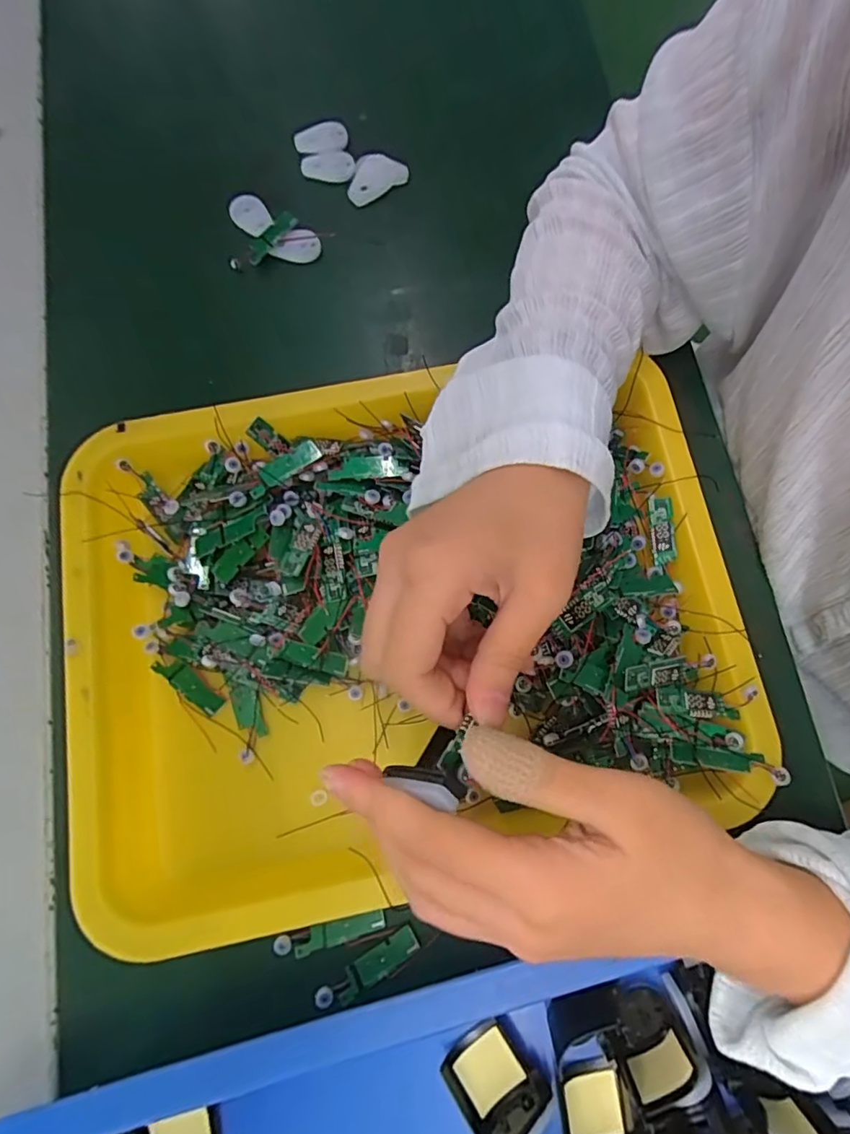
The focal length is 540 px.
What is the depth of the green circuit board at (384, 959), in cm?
26.0
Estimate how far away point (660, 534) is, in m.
0.285
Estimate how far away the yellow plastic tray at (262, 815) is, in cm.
28.0
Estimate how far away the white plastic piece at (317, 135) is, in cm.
36.5
